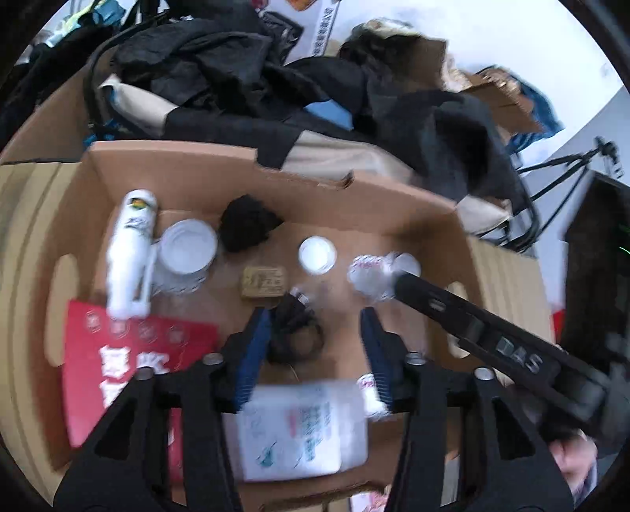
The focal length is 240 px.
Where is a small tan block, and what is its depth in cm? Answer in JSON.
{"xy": [264, 281], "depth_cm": 16.8}
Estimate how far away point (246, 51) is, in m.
0.200
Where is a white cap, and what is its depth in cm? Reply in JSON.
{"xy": [317, 255], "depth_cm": 18.9}
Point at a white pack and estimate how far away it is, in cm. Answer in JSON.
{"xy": [299, 425], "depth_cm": 10.7}
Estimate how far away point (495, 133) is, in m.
0.208
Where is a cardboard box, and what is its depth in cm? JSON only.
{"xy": [275, 173], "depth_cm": 15.6}
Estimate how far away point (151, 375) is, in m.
0.065
